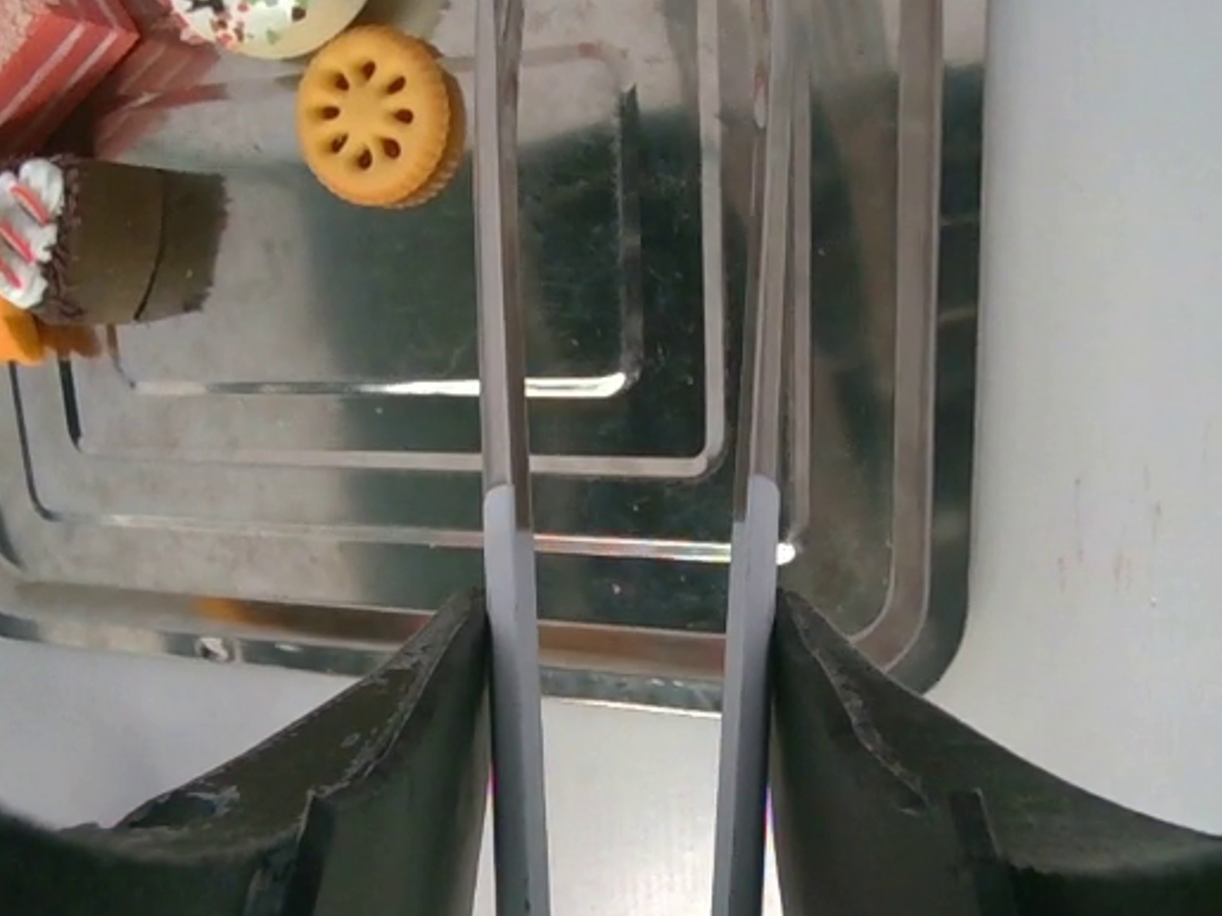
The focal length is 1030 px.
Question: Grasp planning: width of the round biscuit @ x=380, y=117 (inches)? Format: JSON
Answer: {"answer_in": 1.8}

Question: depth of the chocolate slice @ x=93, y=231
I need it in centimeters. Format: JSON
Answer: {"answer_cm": 29.0}

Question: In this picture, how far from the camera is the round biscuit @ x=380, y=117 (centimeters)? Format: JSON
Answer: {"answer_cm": 27.0}

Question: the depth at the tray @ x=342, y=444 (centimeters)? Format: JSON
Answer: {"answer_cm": 30.8}

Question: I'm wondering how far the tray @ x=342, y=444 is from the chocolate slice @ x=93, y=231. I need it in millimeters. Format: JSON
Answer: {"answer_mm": 91}

